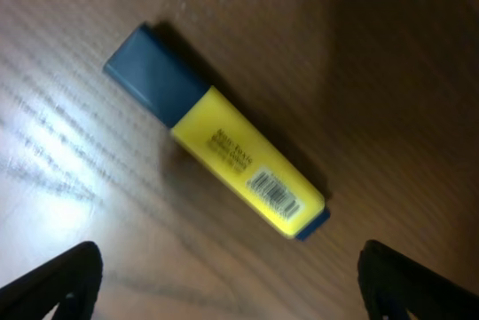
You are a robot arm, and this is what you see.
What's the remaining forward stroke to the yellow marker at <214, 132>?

37 mm

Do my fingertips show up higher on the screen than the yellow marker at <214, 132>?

no

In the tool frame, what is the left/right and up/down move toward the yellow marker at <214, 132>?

left by 6 mm / up by 33 mm

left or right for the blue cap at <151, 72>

left

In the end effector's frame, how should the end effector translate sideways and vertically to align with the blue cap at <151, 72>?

left by 28 mm / up by 56 mm

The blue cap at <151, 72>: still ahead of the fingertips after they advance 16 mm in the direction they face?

yes

